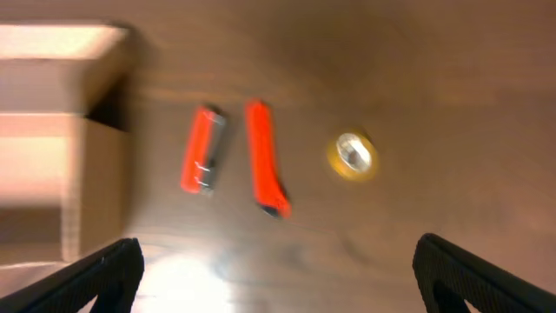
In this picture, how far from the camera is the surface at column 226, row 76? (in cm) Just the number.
36.6
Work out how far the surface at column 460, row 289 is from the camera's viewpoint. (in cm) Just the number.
7.3
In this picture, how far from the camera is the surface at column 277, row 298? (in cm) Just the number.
35.6
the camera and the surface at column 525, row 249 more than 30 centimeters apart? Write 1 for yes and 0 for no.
1
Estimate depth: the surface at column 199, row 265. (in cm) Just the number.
35.1
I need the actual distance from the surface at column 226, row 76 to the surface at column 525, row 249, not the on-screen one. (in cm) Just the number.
46.7
